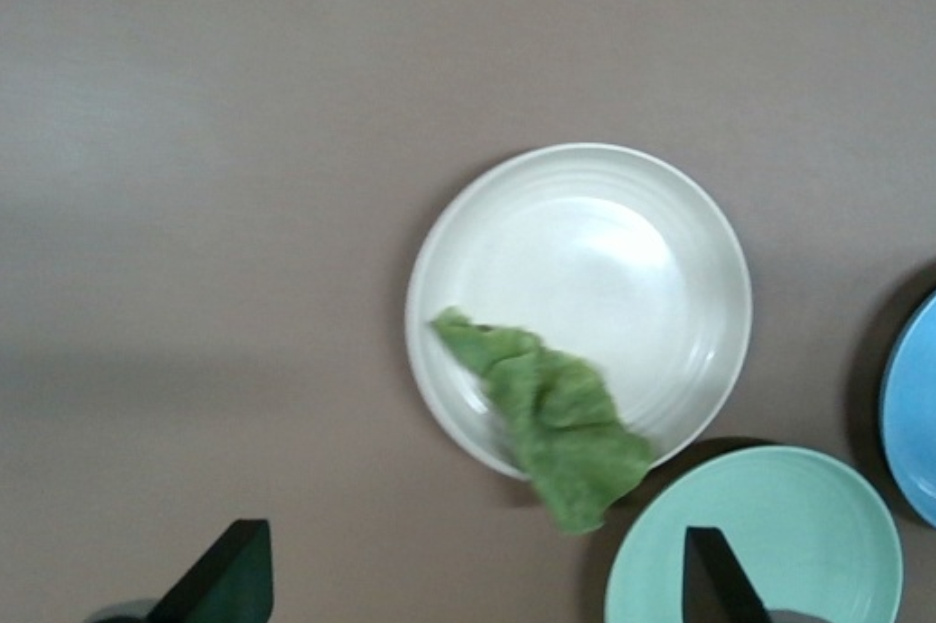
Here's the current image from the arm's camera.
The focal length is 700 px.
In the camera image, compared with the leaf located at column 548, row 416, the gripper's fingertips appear lower.
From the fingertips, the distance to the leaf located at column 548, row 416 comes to 10 inches.
